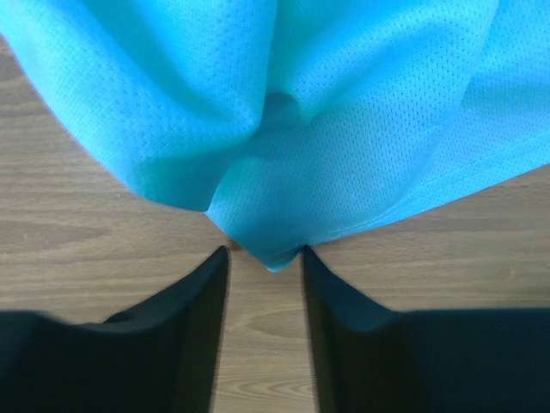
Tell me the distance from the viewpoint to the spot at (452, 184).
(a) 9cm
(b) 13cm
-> b
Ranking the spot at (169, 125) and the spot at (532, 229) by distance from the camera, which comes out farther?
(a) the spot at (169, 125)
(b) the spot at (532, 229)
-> b
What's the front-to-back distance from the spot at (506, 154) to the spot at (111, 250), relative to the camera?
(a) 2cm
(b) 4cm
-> b
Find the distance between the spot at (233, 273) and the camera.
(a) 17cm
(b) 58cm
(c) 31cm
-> a
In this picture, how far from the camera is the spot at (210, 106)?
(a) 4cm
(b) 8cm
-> b
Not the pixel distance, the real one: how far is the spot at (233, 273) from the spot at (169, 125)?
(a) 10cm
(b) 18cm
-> a
